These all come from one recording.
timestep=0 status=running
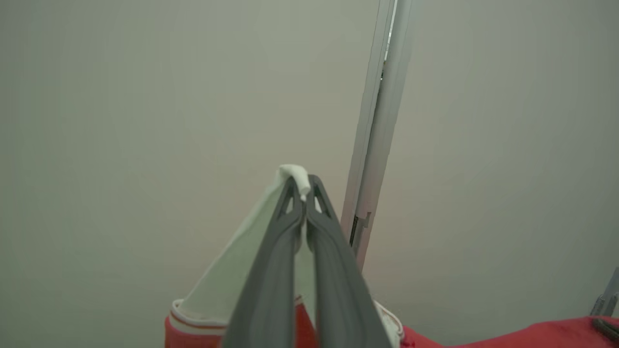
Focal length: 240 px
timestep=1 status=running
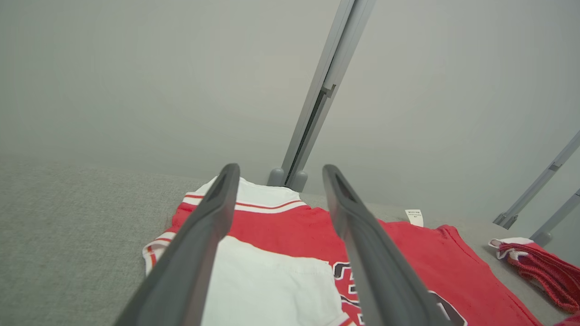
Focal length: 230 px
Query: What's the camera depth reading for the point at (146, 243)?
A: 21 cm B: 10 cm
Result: A: 21 cm
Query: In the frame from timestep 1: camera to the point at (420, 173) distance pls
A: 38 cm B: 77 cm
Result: B: 77 cm
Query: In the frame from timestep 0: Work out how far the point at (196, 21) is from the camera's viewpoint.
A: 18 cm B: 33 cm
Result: B: 33 cm
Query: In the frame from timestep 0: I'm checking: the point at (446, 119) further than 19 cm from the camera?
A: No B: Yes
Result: B: Yes
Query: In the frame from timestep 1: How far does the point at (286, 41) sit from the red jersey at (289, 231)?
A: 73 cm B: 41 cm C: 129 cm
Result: B: 41 cm
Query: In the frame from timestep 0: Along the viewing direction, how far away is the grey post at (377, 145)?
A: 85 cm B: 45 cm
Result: B: 45 cm
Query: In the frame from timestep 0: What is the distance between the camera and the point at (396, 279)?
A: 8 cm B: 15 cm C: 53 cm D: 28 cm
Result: C: 53 cm
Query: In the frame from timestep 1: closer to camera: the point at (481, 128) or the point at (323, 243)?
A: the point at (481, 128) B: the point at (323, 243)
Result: B: the point at (323, 243)
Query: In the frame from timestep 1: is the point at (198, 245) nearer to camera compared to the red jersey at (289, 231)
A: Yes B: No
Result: A: Yes
